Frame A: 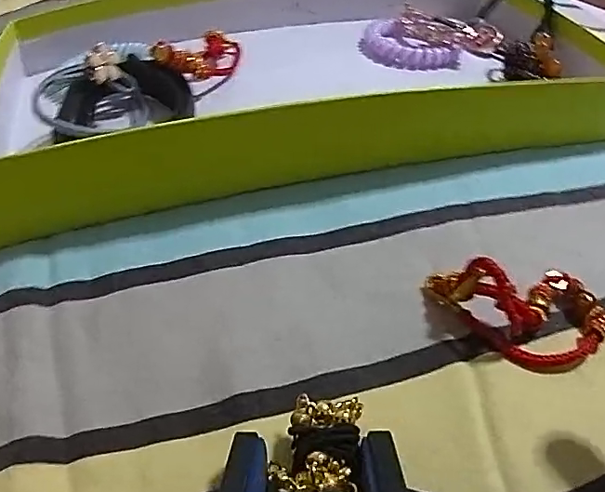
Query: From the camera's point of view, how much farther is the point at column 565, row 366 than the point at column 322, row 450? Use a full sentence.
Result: Along the optical axis, the point at column 565, row 366 is offset behind the point at column 322, row 450 by 26mm.
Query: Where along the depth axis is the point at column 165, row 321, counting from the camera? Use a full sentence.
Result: The point at column 165, row 321 sits 156mm from the camera.
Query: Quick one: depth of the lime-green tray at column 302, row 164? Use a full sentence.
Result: The lime-green tray at column 302, row 164 appears at a camera distance of 195mm.
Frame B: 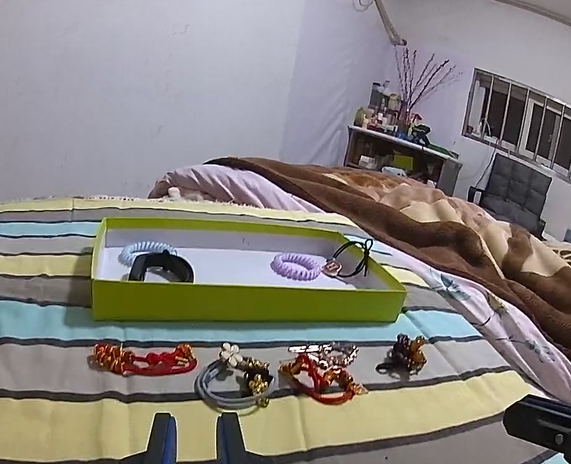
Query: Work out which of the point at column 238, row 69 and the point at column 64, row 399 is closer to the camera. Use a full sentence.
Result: Comparing how far the point at column 238, row 69 and the point at column 64, row 399 are from the camera, the nearer is the point at column 64, row 399.
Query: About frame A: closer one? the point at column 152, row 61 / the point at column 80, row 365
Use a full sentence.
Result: Between the point at column 152, row 61 and the point at column 80, row 365, the lens is nearest to the point at column 80, row 365.
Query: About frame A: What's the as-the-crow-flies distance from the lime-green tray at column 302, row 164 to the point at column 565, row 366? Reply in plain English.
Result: Straight-line distance, the lime-green tray at column 302, row 164 to the point at column 565, row 366: 107mm.
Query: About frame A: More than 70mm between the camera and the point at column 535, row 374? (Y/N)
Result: Y
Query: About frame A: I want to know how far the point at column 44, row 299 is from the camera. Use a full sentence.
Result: The z-distance from the camera to the point at column 44, row 299 is 160mm.
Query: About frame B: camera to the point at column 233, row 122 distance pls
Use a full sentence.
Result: The camera depth at the point at column 233, row 122 is 1824mm.
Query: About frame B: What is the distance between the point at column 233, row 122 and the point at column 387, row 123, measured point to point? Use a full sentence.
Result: The distance from the point at column 233, row 122 to the point at column 387, row 123 is 1367mm.
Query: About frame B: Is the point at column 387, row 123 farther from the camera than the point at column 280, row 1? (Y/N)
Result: Y
